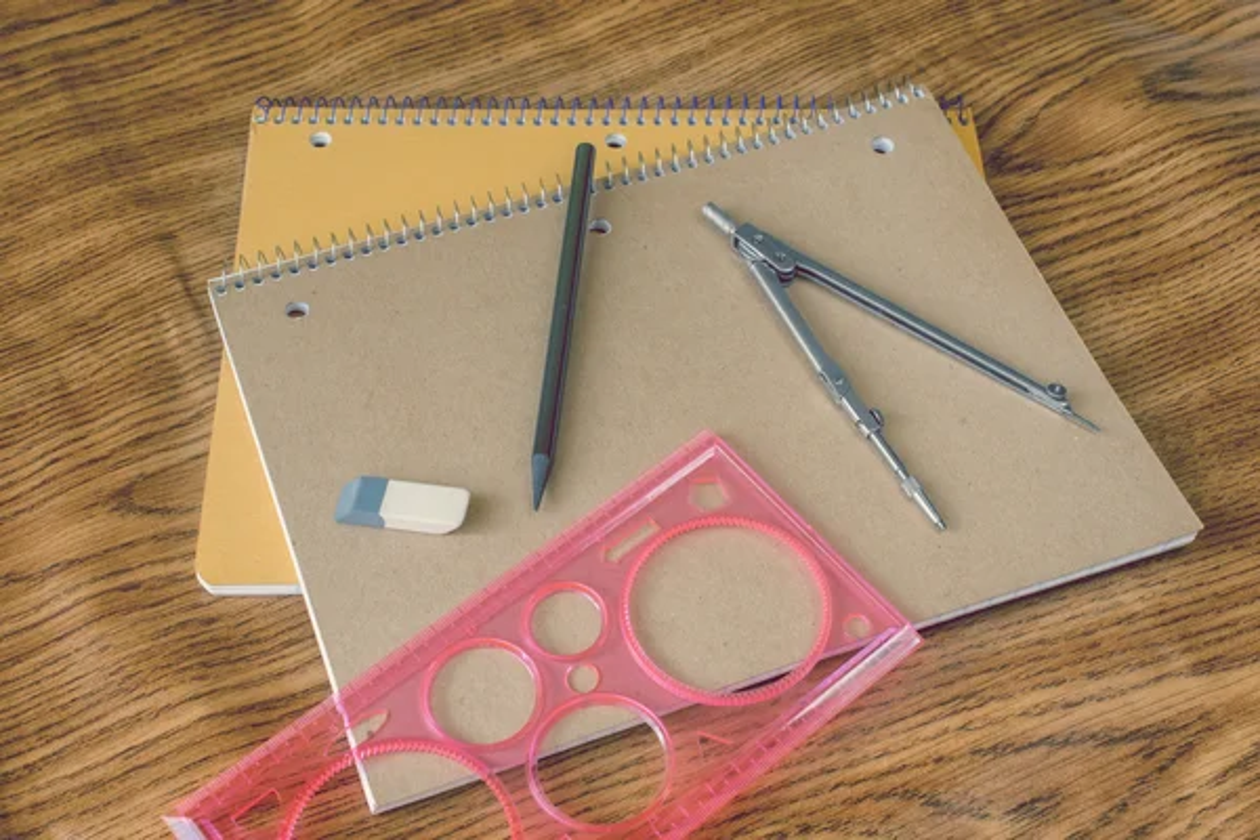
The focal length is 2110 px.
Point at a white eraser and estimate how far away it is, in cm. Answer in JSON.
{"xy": [402, 505], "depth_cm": 67.5}
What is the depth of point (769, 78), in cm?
85.3
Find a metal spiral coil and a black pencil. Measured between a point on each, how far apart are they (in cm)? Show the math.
Metal spiral coil: at (544, 194), depth ≈ 75.8 cm
Black pencil: at (563, 324), depth ≈ 71.2 cm
Difference across the image ≈ 4.9 cm
Depth difference = 75.8 - 71.2 = 4.6 cm
Straight-line distance = √(difference across the image² + depth difference²) = √(4.9² + 4.6²) = 6.7 cm
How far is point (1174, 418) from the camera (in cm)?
72.9
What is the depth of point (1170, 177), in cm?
80.5
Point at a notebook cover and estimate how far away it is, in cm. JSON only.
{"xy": [683, 376], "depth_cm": 71.1}
